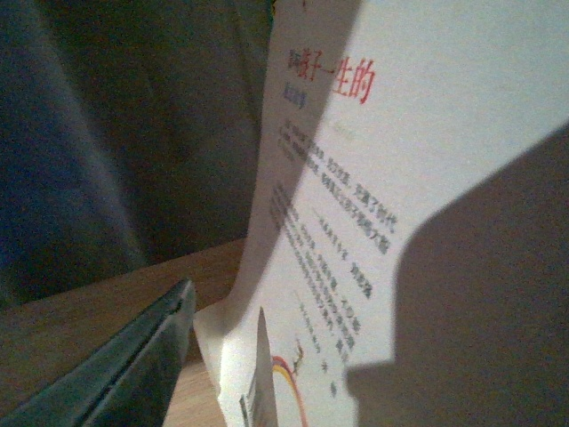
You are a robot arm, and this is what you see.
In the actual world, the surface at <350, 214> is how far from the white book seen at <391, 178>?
The Euclidean distance from the surface at <350, 214> to the white book seen at <391, 178> measures 1.5 centimeters.
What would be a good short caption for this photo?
A curved white page or cover with Chinese text stands over a wooden surface in dim light.
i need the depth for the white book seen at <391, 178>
The distance between the camera and the white book seen at <391, 178> comes out to 7.1 centimeters.
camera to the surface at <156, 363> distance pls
The camera is separated from the surface at <156, 363> by 8.2 centimeters.
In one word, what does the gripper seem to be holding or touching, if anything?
Book
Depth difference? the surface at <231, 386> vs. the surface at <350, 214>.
From the camera, the surface at <231, 386> is more distant than the surface at <350, 214> by 8.4 centimeters.
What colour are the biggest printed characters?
Red
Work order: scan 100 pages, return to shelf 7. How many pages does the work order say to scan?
100 pages
